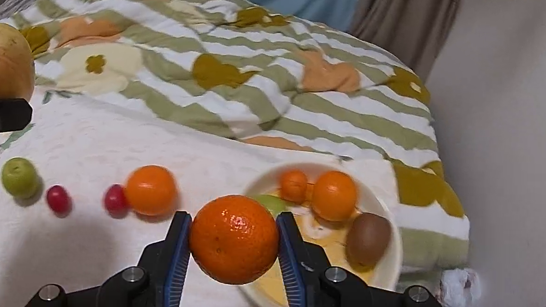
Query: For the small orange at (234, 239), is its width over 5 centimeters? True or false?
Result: False.
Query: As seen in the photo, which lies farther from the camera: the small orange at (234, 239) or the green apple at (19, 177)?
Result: green apple
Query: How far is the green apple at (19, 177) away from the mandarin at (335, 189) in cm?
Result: 36.8
